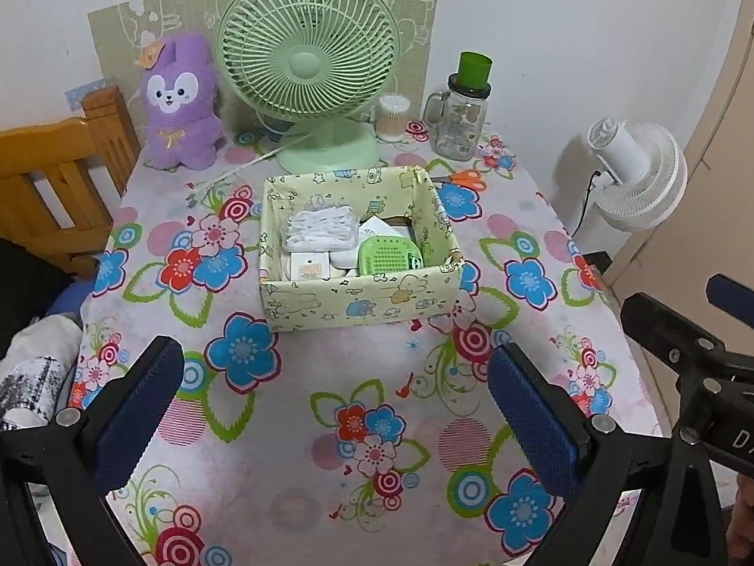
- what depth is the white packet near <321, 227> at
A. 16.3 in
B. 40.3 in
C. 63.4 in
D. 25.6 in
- A
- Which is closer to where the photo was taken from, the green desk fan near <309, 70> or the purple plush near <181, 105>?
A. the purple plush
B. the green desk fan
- B
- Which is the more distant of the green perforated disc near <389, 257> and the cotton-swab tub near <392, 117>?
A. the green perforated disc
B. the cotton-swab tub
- B
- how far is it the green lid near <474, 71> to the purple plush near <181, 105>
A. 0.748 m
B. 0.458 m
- B
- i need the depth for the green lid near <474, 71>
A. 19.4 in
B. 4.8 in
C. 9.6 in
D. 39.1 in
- A
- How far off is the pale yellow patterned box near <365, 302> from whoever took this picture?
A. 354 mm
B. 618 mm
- A
